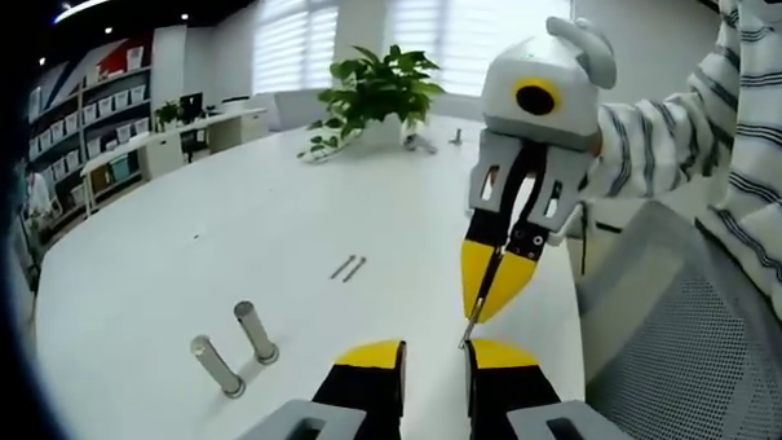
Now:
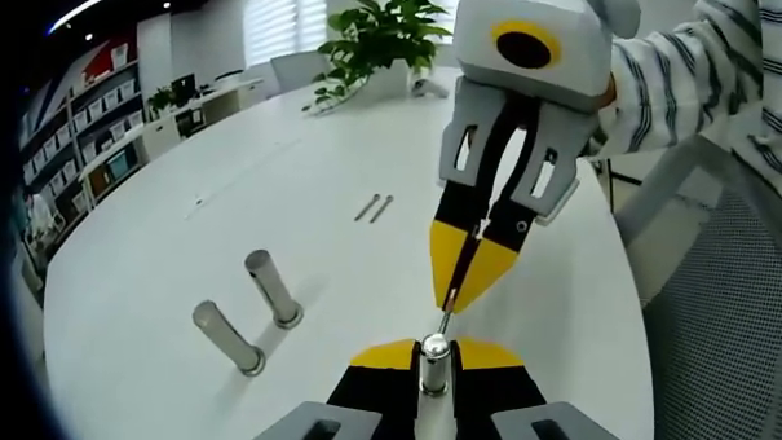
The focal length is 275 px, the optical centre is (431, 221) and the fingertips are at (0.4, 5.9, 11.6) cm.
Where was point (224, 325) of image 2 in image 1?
[214, 356]
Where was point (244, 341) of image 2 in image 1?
[229, 370]
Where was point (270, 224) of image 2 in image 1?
[257, 271]
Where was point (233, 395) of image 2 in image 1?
[216, 410]
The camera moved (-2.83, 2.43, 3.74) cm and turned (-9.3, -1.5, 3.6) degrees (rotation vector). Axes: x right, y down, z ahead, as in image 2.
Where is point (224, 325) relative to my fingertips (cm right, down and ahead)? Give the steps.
Match in image 1: (214, 356)
Lens distortion: too large to triangulate
Depth: about 12.3 cm
Right of the camera: about -12.5 cm
Down from the camera: about 6.3 cm
From the fingertips = (right, down, depth) - fingertips = (-12.5, 6.3, 12.3) - (0.4, 5.9, 11.6) = (-12.9, 0.4, 0.7) cm
Would closing now pinch that exact spot? no
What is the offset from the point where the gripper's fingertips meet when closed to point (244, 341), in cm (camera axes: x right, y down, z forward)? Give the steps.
Match in image 1: (229, 370)
Lens distortion: too large to triangulate
Depth: about 14.3 cm
Right of the camera: about -12.7 cm
Down from the camera: about 8.1 cm
From the fingertips = (right, down, depth) - fingertips = (-12.7, 8.1, 14.3) - (0.4, 5.9, 11.6) = (-13.1, 2.2, 2.7) cm
Would closing now pinch that exact spot? no
